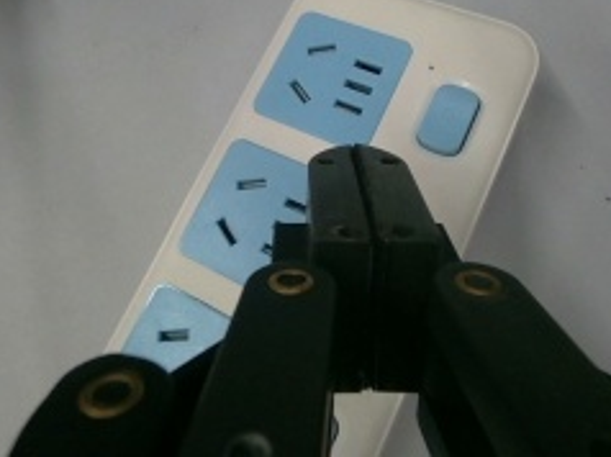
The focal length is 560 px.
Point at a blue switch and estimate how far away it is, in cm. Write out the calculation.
Position in the image: (455, 103)
Edge pixels: (434, 152), (462, 88)
Size in pixels = sqrt((462 - 434)**2 + (152 - 88)**2) = 70 px
Actual size ~ 1.8 cm
Depth = focal length * actual size / size in pixels = 560 * 1.8 / 70 = 14.4 cm
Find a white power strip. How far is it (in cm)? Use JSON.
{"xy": [396, 73], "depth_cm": 14.8}
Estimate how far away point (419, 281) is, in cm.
7.2
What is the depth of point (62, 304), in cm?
17.8
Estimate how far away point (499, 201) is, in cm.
16.0
